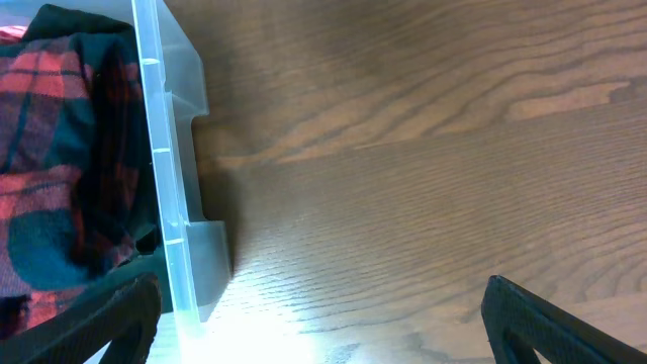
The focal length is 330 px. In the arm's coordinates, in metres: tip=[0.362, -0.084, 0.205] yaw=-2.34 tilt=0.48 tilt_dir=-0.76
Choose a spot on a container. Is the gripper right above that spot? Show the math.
Container: at (198, 269)
Going straight down, the gripper lands at: (323, 230)
Error right in the picture: about -0.076 m
Error up in the picture: about -0.014 m
Picture right, in the arm's axes = (cos(yaw), sin(yaw)) = (cos(-2.34), sin(-2.34)) = (-0.696, -0.718)
Picture up, in the arm's axes = (-sin(yaw), cos(yaw)) = (0.718, -0.696)
Move = error right * picture right + error up * picture up = -0.076 * (-0.696, -0.718) + (-0.014) * (0.718, -0.696) = (0.043, 0.064) m
New position = tip + move = (0.362, -0.084) + (0.043, 0.064) = (0.405, -0.020) m
Distance to move = sqrt(0.043^2 + 0.064^2) = 0.077 m
Lined up (within 0.02 m)? 0.077 >= 0.02, so no
